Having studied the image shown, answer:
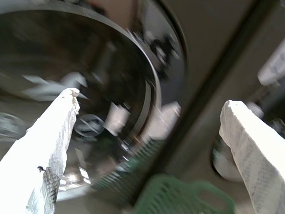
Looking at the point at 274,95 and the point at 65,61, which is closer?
the point at 65,61

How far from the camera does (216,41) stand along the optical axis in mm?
452

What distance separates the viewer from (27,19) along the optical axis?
0.977 ft

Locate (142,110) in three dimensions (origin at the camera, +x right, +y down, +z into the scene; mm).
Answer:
(-1, 7, 501)

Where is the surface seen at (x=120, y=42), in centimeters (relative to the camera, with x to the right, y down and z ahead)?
(-3.4, -10.1, 37.4)

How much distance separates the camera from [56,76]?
370mm

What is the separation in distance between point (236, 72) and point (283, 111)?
248 millimetres

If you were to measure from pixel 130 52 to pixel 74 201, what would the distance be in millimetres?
480

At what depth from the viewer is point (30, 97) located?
0.377 m

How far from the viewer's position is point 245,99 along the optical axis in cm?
56.2

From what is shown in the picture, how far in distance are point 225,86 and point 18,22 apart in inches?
17.11

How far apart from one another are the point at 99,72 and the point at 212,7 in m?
0.210

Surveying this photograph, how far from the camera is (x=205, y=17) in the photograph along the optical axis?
40.3 centimetres

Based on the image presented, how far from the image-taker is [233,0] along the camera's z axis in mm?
402

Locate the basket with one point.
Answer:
[183, 208]

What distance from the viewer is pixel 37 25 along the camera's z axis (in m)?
0.308

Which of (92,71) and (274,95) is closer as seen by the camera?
(92,71)
